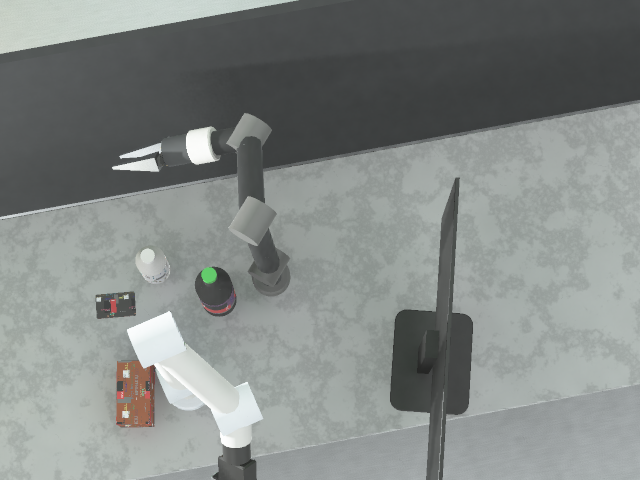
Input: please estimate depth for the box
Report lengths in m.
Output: 3.21 meters
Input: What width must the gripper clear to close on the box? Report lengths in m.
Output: 0.08 meters
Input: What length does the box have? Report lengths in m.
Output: 0.14 meters
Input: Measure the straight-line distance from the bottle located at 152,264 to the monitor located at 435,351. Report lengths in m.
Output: 0.63 meters
